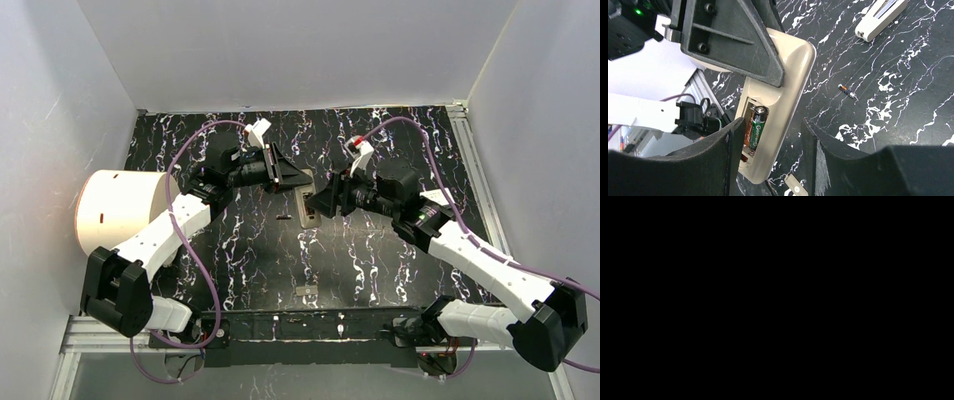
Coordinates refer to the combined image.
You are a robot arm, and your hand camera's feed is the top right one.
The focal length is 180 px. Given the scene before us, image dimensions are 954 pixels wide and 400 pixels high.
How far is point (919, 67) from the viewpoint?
32.0 cm

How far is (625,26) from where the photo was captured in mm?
186

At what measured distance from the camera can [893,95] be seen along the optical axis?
329mm

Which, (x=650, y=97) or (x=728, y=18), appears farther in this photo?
(x=650, y=97)

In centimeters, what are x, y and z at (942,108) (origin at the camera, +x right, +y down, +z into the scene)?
(26.2, 1.4, 28.5)

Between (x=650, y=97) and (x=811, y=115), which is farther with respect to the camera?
(x=650, y=97)

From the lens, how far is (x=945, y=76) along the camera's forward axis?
0.296 meters

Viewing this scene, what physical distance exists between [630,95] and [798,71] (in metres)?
0.775

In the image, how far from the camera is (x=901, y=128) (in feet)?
1.002

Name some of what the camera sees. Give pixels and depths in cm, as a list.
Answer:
- green battery [757,126]: 13.7 cm
- beige remote control [789,78]: 12.6 cm

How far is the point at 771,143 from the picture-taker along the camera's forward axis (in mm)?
142

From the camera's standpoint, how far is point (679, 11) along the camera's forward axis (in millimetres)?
133

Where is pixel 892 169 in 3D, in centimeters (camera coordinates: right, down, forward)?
(2.1, 1.3, 3.4)

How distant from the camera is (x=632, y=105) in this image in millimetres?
368

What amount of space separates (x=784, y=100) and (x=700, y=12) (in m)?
0.089

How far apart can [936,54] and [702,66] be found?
0.721 m

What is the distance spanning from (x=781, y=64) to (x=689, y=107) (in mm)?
413

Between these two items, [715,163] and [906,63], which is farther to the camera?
[906,63]
